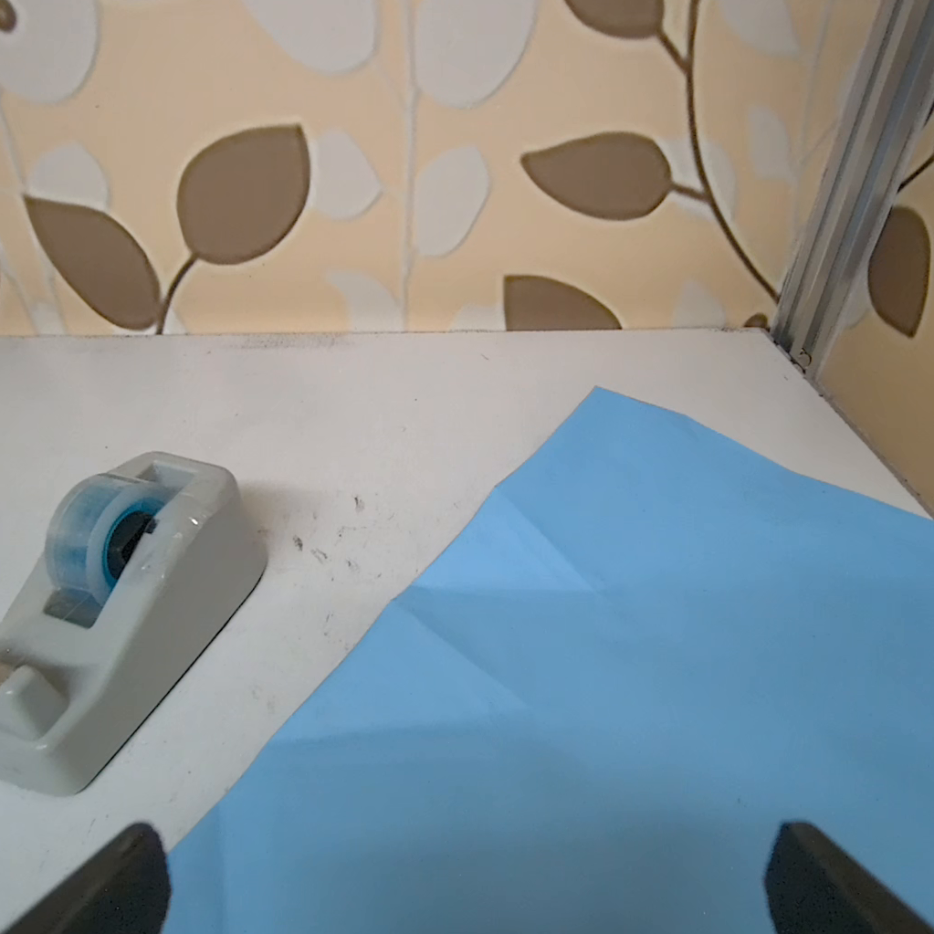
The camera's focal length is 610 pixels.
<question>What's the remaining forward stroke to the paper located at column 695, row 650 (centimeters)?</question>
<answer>Around 14.2 cm forward.</answer>
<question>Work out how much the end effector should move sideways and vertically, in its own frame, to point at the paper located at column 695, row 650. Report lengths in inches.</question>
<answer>Shift 3.8 in right and 2.9 in down.</answer>
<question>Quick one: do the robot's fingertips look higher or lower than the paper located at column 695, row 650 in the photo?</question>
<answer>In the photo, the robot's fingertips appear lower than the paper located at column 695, row 650.</answer>
